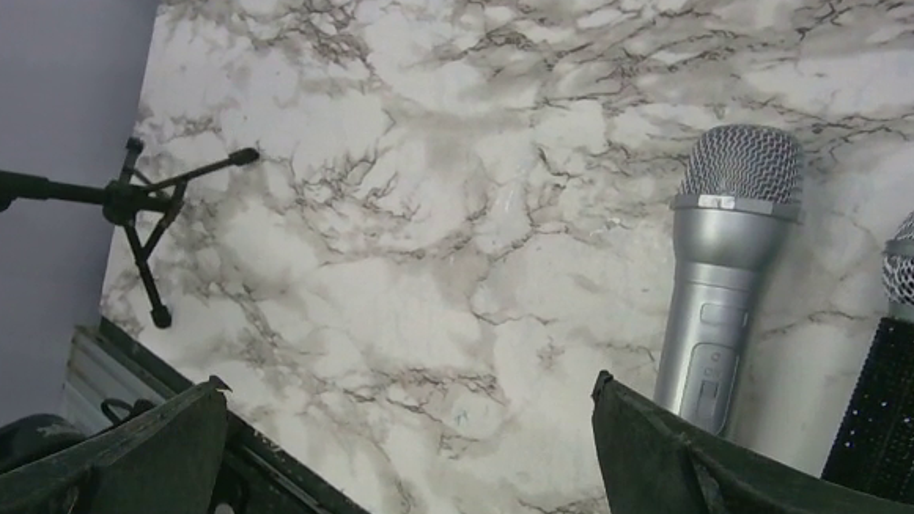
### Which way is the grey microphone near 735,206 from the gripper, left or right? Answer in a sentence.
Horizontally, the grey microphone near 735,206 is offset from the gripper to the right.

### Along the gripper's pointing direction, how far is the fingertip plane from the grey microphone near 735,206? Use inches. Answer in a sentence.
For the fingertips to be even with the grey microphone near 735,206, the arm must advance 3.7 inches.

